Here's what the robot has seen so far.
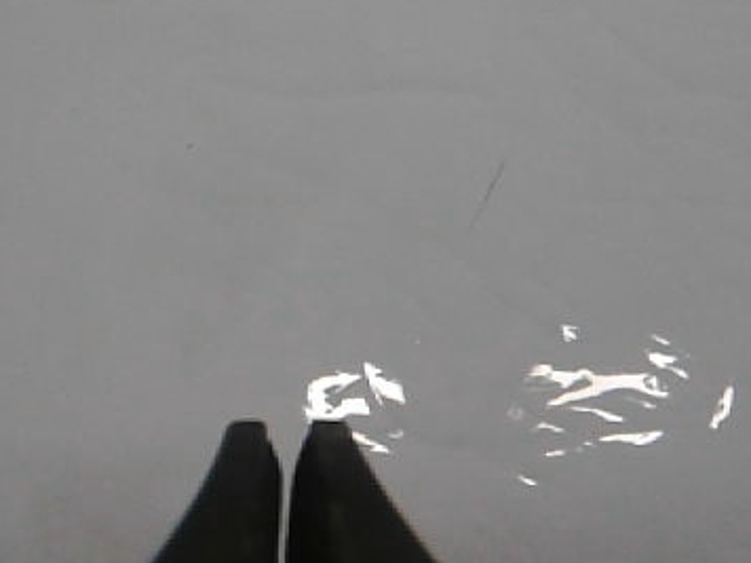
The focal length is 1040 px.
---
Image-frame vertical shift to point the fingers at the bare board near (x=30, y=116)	up
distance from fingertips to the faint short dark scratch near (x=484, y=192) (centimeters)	11.4
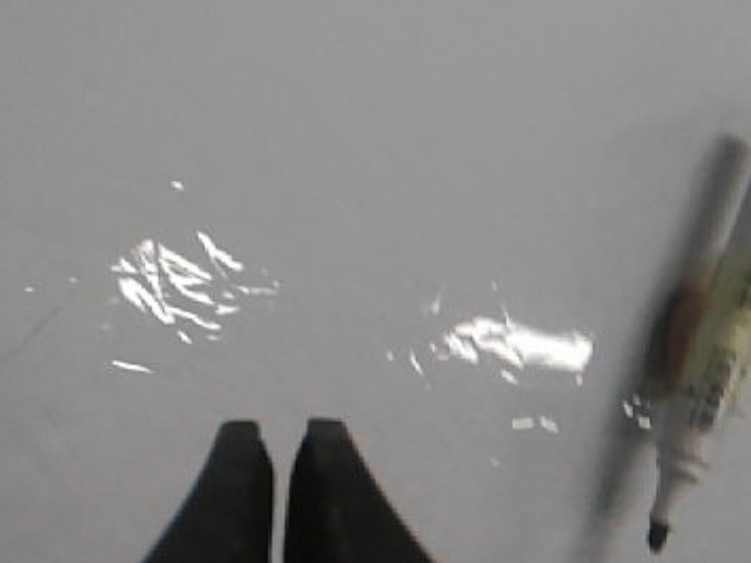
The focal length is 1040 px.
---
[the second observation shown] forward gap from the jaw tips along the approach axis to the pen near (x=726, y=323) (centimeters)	14.8
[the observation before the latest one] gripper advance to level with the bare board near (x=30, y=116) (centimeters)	11.5
